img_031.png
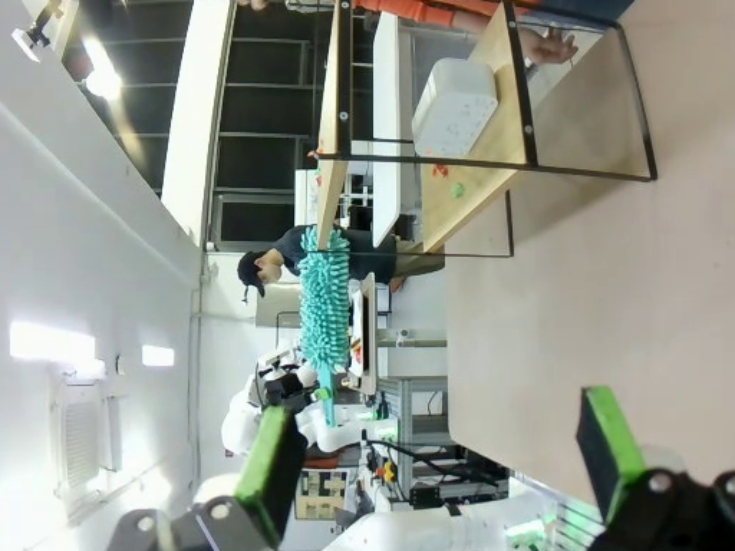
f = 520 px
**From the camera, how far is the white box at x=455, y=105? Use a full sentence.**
The estimated depth of the white box at x=455, y=105 from the camera is 55.5 cm.

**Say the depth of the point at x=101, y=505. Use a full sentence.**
From the lens, the point at x=101, y=505 is about 321.0 cm away.

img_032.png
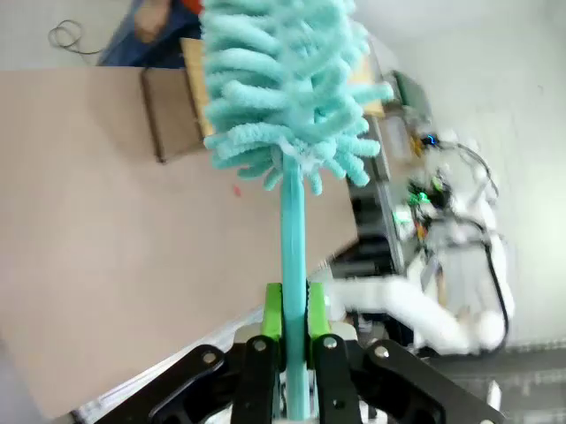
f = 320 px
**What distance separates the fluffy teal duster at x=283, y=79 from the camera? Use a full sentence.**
Measured from the camera, the fluffy teal duster at x=283, y=79 is 11.1 cm away.

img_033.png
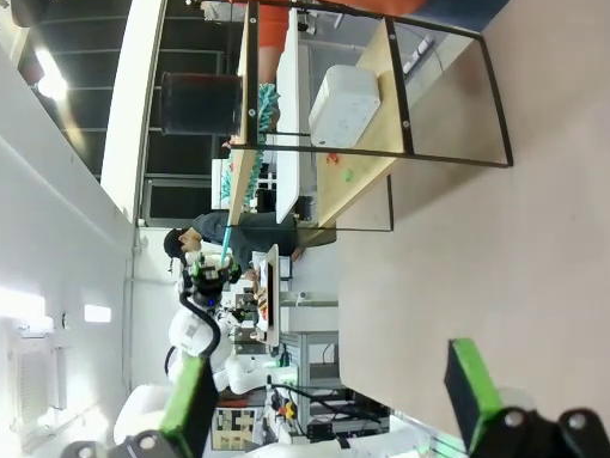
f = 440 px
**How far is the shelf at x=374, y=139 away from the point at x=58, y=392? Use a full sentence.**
The straight-line distance between the shelf at x=374, y=139 and the point at x=58, y=392 is 383.4 cm.

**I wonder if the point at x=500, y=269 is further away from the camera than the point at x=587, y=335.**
Yes.

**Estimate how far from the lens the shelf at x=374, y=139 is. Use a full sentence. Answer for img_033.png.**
In camera coordinates, the shelf at x=374, y=139 has a depth of 56.7 cm.

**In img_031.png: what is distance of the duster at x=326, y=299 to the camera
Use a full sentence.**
The distance between the lens and the duster at x=326, y=299 is 93.1 cm.

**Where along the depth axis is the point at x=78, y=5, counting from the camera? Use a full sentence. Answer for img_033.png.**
The depth of the point at x=78, y=5 is 525.0 cm.

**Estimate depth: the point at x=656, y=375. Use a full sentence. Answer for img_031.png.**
The distance from the camera to the point at x=656, y=375 is 50.1 cm.

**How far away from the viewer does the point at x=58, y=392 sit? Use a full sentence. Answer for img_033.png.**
Looking through the camera, the point at x=58, y=392 is about 323.6 cm away.

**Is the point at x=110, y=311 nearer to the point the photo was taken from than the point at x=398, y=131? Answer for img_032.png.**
Yes.

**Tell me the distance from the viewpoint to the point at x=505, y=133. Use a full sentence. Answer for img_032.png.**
In camera coordinates, the point at x=505, y=133 has a depth of 313.9 cm.

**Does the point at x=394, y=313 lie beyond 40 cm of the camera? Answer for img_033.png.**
Yes.

